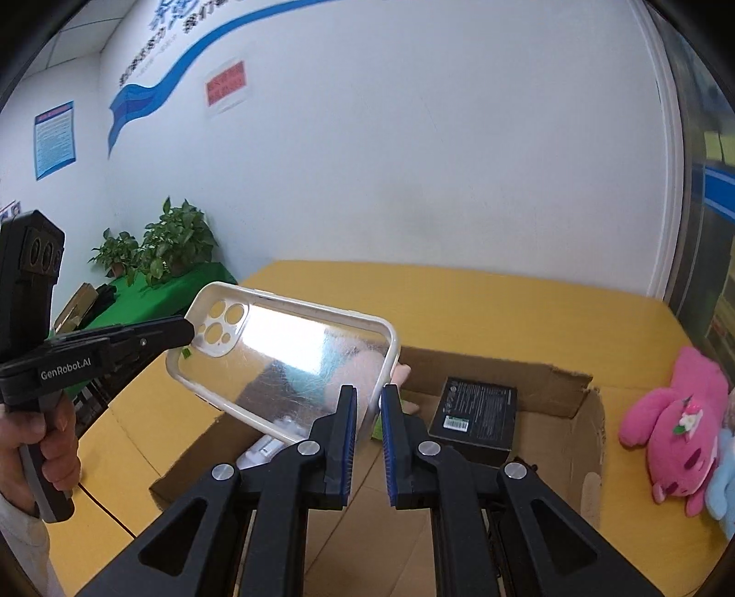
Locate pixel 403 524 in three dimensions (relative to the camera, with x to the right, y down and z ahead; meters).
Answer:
(0.038, 0.223, 0.245)

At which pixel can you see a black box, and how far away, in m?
(477,413), 0.306 m

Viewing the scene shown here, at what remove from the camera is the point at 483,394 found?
32.9 cm

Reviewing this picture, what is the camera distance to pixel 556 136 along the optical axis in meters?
0.459

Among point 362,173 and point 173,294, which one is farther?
point 173,294

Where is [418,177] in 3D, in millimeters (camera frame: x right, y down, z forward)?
(133, -368, 669)

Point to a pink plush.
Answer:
[675,423]

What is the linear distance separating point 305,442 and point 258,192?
1010 millimetres

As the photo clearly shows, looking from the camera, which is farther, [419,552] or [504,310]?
[504,310]

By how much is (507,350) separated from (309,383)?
0.420 metres

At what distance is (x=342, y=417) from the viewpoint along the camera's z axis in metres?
0.099

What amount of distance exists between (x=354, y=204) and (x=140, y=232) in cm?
163.4

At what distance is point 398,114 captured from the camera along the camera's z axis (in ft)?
1.929

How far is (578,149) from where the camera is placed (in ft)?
1.468

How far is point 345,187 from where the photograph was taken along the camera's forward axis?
764 millimetres

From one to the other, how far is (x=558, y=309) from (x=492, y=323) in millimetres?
186

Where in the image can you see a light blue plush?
(726, 487)

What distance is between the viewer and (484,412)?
30.6 cm

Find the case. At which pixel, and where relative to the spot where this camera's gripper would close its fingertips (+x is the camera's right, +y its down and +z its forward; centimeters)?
(285,357), offset (-5.0, -1.3, 3.3)

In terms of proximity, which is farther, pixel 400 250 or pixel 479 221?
pixel 400 250

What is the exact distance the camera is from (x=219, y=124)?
0.774m
